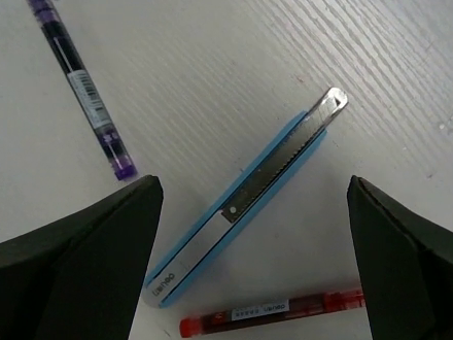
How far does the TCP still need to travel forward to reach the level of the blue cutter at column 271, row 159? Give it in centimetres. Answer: The blue cutter at column 271, row 159 is 3.6 centimetres ahead.
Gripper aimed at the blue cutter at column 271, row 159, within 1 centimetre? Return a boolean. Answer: False
